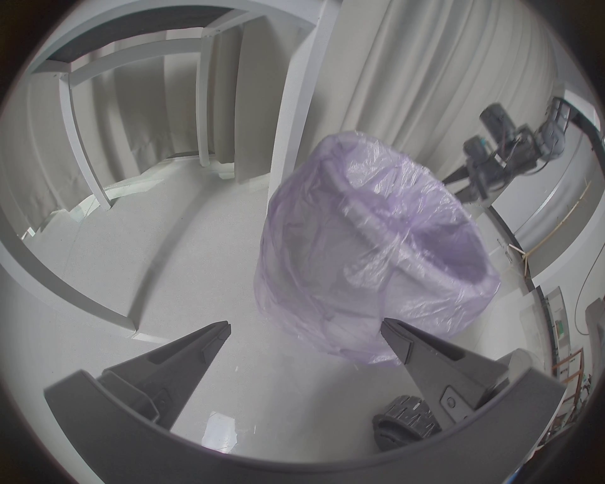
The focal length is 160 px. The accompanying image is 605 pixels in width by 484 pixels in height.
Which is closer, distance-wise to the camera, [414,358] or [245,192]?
[414,358]

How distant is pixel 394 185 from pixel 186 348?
0.300m

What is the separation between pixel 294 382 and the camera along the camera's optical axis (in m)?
0.205

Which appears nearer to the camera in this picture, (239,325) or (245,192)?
(239,325)

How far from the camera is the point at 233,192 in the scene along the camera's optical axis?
0.428 meters

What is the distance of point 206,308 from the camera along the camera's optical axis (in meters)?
0.242

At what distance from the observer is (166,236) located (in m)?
0.297

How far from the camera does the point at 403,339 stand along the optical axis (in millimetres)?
65

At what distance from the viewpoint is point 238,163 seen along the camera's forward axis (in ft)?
1.224

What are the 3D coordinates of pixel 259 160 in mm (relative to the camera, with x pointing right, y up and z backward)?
(-115, 228, -417)

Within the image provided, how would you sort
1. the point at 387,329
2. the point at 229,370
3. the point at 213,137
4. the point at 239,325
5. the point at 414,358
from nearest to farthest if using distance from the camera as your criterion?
the point at 414,358, the point at 387,329, the point at 229,370, the point at 239,325, the point at 213,137

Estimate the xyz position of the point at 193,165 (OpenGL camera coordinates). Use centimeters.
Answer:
(-36.5, 26.2, -46.3)

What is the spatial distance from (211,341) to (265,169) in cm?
48.0

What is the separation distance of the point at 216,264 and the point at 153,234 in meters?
0.180

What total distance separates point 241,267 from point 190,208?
0.218 metres

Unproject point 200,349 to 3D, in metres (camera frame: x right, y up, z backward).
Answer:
(-0.048, -0.051, -0.061)

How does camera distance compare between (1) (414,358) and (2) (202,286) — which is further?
(2) (202,286)

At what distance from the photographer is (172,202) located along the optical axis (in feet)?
1.169

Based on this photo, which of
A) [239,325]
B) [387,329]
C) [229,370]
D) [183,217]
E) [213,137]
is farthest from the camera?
[213,137]

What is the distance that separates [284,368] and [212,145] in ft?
2.017

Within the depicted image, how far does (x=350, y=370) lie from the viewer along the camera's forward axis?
23.0 centimetres

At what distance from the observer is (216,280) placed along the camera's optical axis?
275 millimetres

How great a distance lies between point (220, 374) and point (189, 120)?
641 mm
